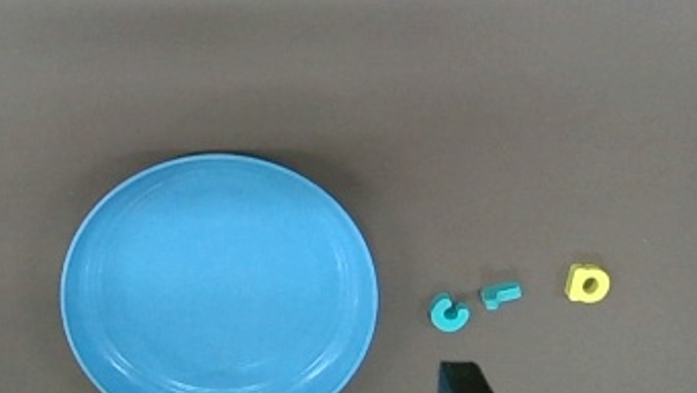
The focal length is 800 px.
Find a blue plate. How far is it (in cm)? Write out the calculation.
Position in the image: (221, 287)
Endpoints: (62, 296), (377, 296)
Apparent size = 377 - 62 = 315 px
Physical size ≈ 19.7 cm
Distance from the camera = focal length * physical size / apparent size = 800 * 19.7 / 315 = 50.0 cm
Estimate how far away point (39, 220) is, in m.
0.506
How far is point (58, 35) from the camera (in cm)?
47.8
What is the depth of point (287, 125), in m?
0.492
